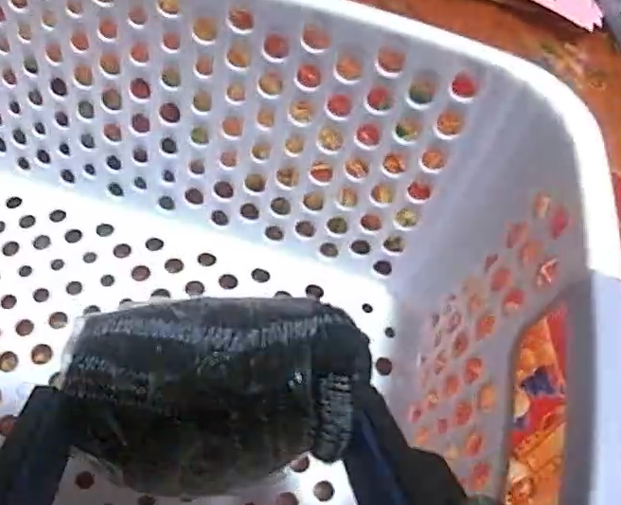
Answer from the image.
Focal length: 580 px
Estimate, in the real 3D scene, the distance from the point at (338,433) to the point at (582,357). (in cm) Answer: 5.4 cm
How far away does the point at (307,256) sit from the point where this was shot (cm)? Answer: 23.9 cm.
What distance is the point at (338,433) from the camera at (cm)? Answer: Maybe 11.0 cm.
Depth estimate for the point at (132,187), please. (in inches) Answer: About 9.0 in from the camera.
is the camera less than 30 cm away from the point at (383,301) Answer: yes
